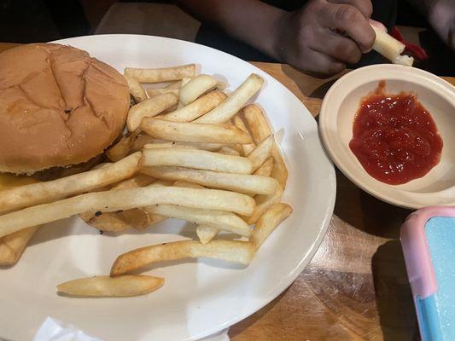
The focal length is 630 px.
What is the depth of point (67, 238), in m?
0.40
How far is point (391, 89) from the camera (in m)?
0.47
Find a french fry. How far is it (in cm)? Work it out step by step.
Pixel: (183, 252)
Endpoints: (113, 264), (253, 247)
Size in the image = √((253 - 113)² + (264 - 247)²) = 141 px
True size ≈ 8.4 cm
Distance = focal length × true size / size in the image = 630 × 8.4 / 141 = 37.5 cm
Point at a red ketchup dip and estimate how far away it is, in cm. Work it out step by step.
Pixel: (394, 137)
Endpoints: (368, 95), (420, 176)
Size in the image = √((420 - 368)² + (176 - 95)²) = 96 px
True size ≈ 6.7 cm
Distance = focal length × true size / size in the image = 630 × 6.7 / 96 = 44.0 cm
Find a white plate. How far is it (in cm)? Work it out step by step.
Pixel: (394, 83)
Endpoints: (343, 76), (454, 204)
Size in the image = √((454 - 343)² + (204 - 76)²) = 169 px
True size ≈ 11.9 cm
Distance = focal length × true size / size in the image = 630 × 11.9 / 169 = 44.4 cm
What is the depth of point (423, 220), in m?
0.39
